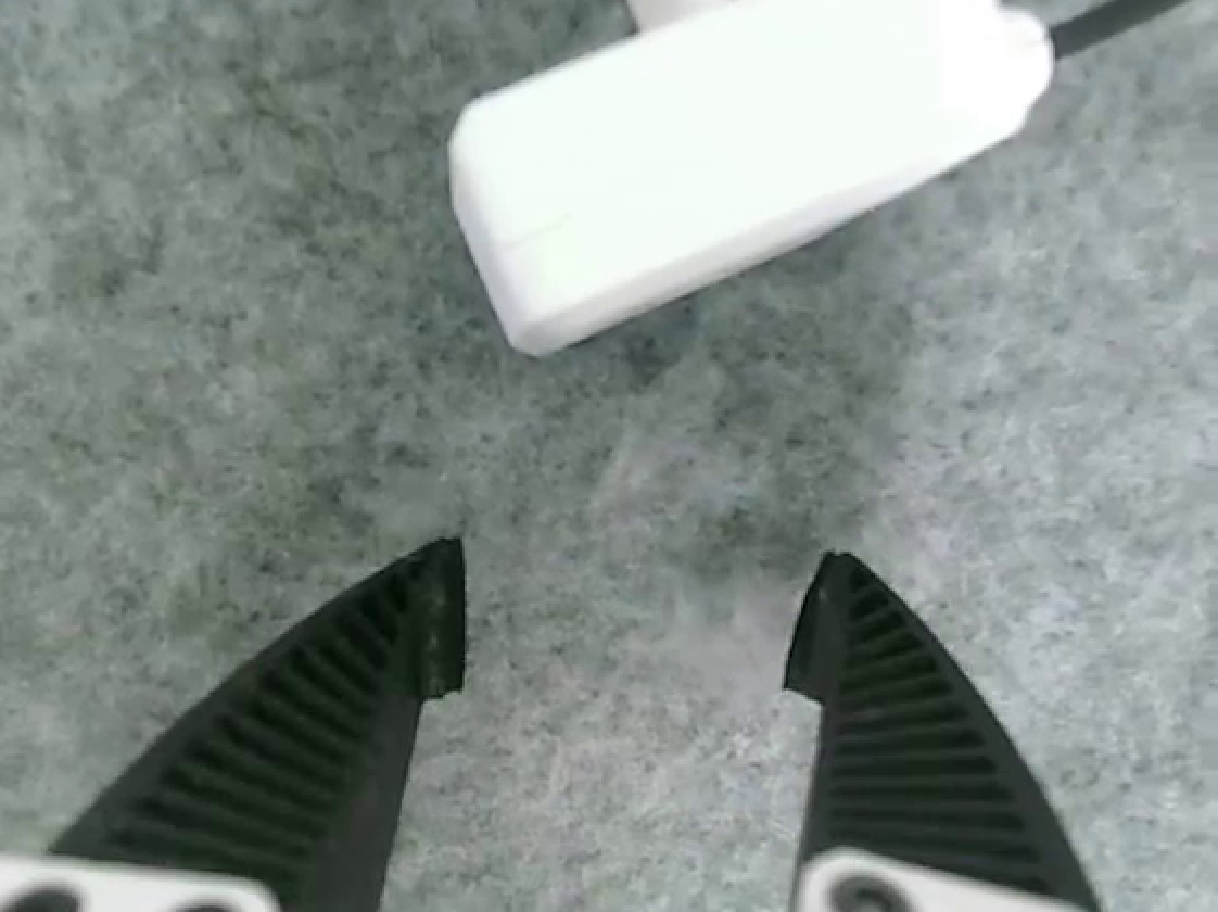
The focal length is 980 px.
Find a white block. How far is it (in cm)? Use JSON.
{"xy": [739, 124], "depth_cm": 8.2}
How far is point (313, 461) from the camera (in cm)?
12.4
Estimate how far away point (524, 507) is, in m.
0.126
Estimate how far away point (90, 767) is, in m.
0.136
